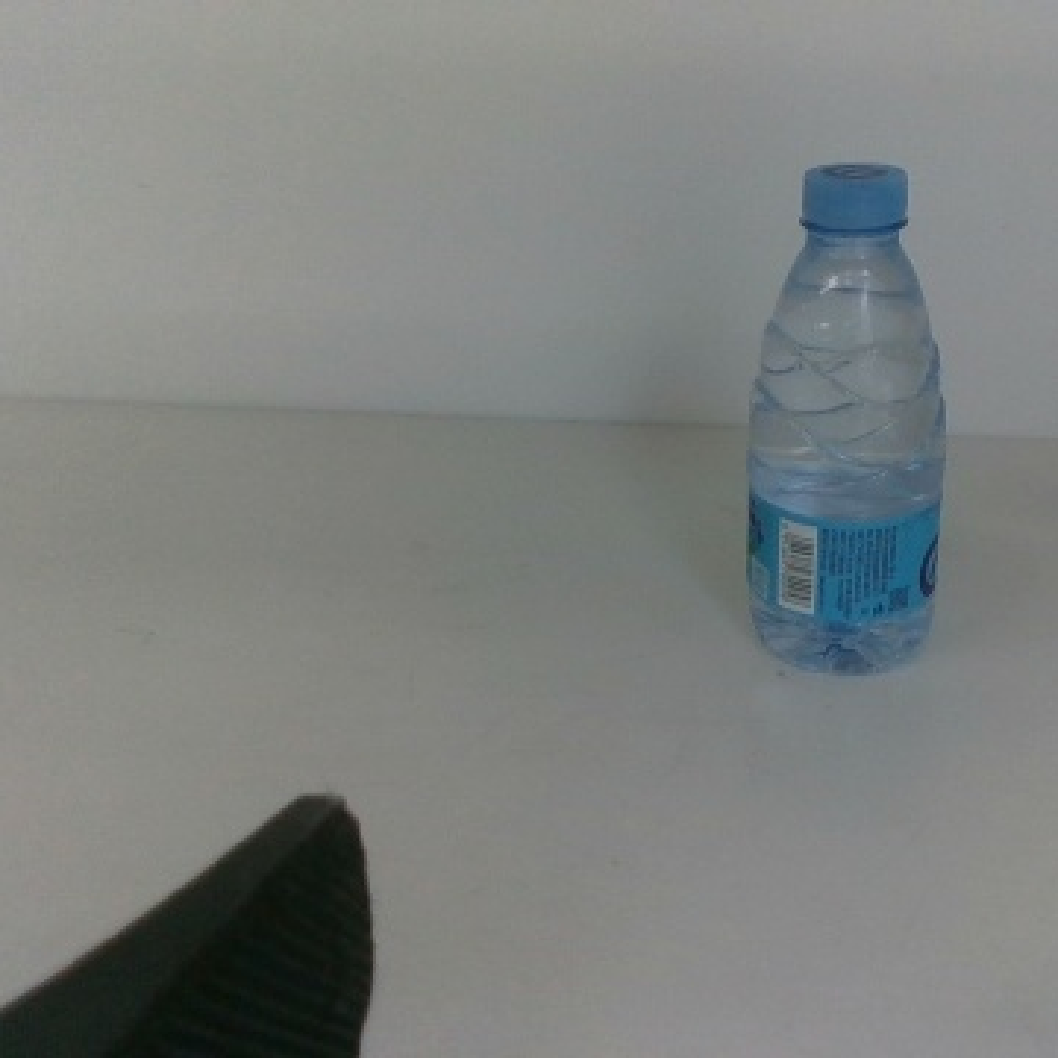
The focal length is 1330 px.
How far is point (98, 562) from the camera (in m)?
0.532
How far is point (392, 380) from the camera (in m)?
0.668
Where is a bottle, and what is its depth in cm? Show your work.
Pixel: (847, 459)
Edge pixels: (846, 166), (846, 671)
Span in the image = 671 - 166 = 505 px
Real span ~ 16.3 cm
Depth = focal length * real span / span in the image = 1330 * 16.3 / 505 = 42.9 cm
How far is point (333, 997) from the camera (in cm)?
10.7
